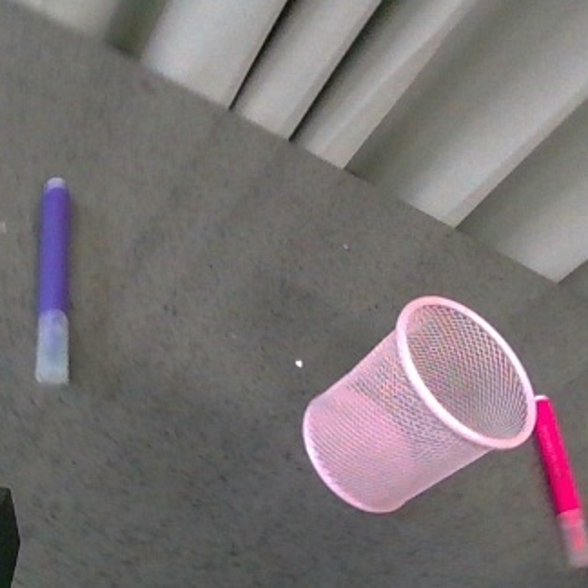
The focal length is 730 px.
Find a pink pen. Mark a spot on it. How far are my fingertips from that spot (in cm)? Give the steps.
Where the fingertips would meet: at (299, 522), depth ≈ 10.2 cm
Pink pen: at (568, 509), depth ≈ 50.6 cm
Ahead = object depth − fingertip depth = 50.6 − 10.2 = 40.4 cm
Right of the fingertips ≈ 22.5 cm
Down from the fingertips ≈ 7.7 cm
Distance = √(ahead² + right² + down²) = √(40.4² + 22.5² + 7.7²) = 46.9 cm
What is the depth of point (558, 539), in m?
0.489
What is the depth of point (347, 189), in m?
0.607
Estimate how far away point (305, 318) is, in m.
0.484
